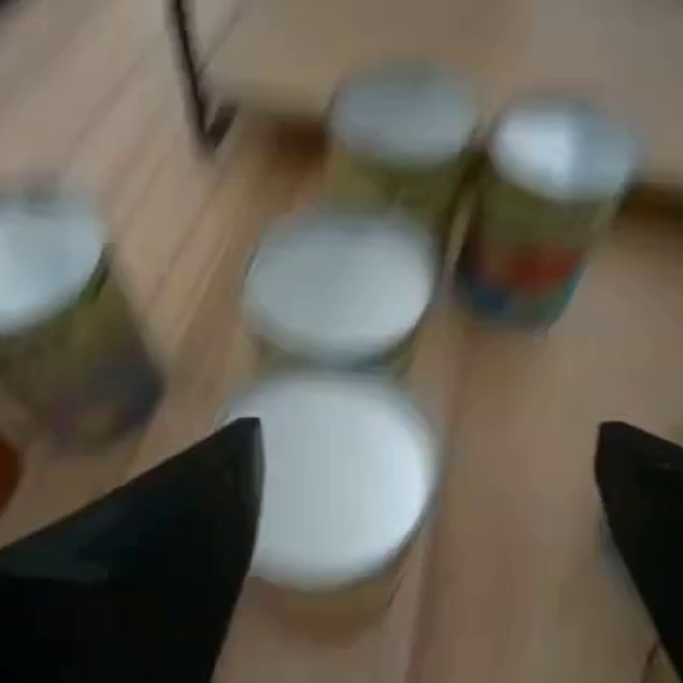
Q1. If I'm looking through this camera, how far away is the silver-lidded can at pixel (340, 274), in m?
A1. 0.213 metres.

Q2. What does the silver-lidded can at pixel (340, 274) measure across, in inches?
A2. 2.5 inches.

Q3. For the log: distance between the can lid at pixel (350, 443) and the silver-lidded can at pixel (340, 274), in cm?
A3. 6.4 centimetres.

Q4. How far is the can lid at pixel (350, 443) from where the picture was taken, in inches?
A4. 6.9 inches.

